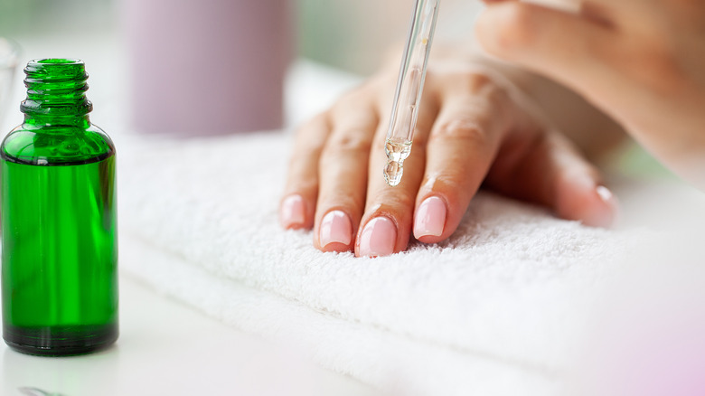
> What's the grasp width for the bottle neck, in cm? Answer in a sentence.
The width of the bottle neck is 1.8cm.
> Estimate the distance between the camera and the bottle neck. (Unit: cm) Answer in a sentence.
The camera sees the bottle neck at a depth of 30.7cm.
